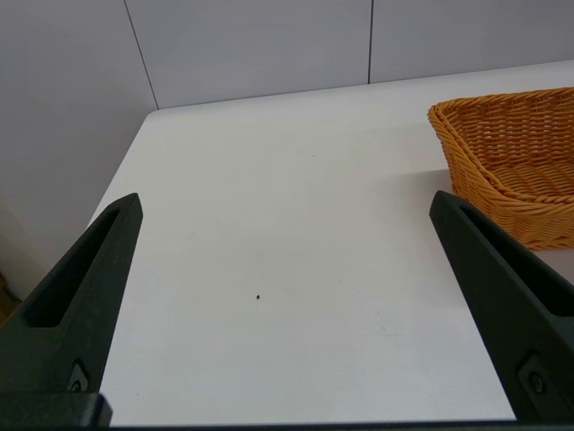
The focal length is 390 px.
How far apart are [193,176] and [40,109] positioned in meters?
0.421

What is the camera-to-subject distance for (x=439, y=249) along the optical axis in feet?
1.298

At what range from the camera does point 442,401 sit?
11.06 inches

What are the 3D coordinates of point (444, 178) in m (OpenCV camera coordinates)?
(0.192, -0.046, 0.485)

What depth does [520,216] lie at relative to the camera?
0.313 metres

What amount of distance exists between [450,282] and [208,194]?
300 mm

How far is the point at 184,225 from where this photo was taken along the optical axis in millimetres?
455

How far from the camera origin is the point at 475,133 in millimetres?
455

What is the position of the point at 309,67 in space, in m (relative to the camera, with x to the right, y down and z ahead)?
(0.039, -0.262, 0.691)

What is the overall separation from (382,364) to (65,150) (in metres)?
0.761

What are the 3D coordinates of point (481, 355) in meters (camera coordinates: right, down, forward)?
(0.151, 0.109, 0.307)

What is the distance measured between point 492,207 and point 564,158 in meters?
0.217

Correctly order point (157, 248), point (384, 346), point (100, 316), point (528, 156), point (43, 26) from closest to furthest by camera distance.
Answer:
point (100, 316) < point (384, 346) < point (157, 248) < point (528, 156) < point (43, 26)

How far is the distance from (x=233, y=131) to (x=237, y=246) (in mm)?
266

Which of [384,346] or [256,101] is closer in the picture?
[384,346]

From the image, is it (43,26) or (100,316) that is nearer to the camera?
(100,316)

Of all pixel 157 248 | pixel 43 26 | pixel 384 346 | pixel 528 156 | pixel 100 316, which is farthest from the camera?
pixel 43 26

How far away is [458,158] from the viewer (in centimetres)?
36.6

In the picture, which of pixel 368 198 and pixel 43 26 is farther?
pixel 43 26

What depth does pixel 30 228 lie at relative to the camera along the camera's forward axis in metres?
0.928

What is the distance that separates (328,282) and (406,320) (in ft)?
0.255

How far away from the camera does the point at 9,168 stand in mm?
808

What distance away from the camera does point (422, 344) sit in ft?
1.041
